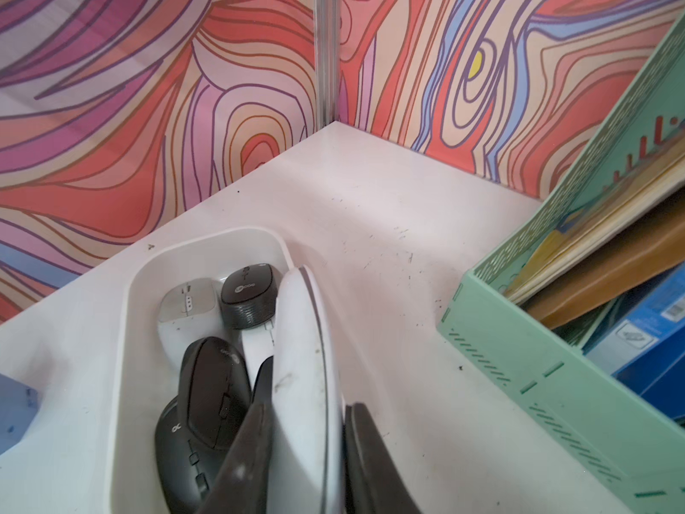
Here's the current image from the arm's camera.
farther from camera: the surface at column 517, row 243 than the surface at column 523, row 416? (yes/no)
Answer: Yes
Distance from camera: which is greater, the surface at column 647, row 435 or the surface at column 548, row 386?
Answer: The surface at column 548, row 386
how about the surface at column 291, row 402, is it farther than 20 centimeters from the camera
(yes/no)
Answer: No
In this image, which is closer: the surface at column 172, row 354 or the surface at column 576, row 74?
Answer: The surface at column 172, row 354
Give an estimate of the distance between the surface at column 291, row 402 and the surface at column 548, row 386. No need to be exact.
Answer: 23 centimeters
